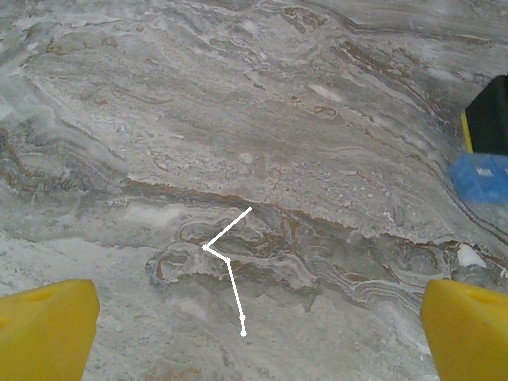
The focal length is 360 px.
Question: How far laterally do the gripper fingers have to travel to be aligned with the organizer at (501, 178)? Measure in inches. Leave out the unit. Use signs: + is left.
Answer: -7.5

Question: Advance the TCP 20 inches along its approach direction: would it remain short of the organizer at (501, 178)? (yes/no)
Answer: No.

